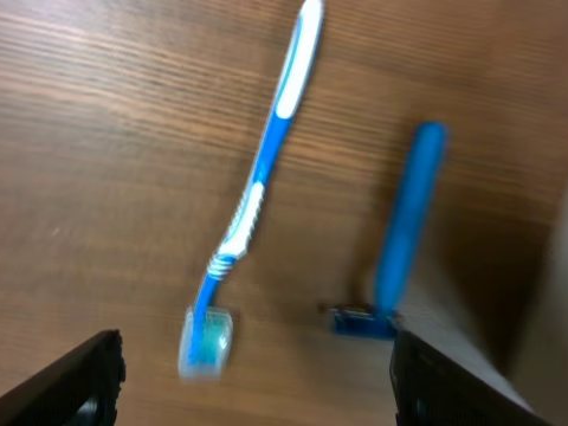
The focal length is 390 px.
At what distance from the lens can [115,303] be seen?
0.640 ft

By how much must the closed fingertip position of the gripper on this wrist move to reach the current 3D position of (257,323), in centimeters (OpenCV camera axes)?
(-0.8, 2.5, 11.1)

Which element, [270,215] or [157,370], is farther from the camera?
[157,370]

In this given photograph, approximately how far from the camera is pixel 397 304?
0.629ft

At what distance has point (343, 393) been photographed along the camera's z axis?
22.5 centimetres

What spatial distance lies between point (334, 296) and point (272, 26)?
13.4 cm

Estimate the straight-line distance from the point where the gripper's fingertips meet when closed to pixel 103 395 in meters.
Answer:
0.036

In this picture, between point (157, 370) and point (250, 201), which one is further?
point (157, 370)

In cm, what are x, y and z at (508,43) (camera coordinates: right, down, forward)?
(9.8, -7.5, 17.4)

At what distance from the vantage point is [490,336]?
0.220m

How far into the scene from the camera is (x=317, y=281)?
0.659 ft

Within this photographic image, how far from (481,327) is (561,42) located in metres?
0.146

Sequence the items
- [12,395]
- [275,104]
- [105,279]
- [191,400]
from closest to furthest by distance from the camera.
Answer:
[12,395] < [275,104] < [105,279] < [191,400]

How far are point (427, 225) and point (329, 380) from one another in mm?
103

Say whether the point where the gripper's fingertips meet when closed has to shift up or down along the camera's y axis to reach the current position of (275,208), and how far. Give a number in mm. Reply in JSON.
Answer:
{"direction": "up", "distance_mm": 36}

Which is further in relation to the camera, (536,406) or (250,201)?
(536,406)

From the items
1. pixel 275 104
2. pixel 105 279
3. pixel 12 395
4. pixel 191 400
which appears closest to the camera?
pixel 12 395

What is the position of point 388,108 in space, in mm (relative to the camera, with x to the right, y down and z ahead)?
(47, -48, 178)

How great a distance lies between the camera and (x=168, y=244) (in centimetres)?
18.8

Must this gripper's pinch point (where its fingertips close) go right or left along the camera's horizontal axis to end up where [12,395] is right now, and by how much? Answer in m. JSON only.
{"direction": "left", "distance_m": 0.038}

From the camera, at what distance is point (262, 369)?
8.46 inches

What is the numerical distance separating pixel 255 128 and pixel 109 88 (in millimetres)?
66

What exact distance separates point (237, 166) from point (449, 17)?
0.112m

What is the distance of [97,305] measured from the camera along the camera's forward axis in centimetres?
19.5

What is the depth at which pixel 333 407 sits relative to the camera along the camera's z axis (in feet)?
0.746

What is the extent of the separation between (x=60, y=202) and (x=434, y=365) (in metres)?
0.173

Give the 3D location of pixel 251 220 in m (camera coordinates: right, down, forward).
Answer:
(-0.016, 0.004, 0.185)
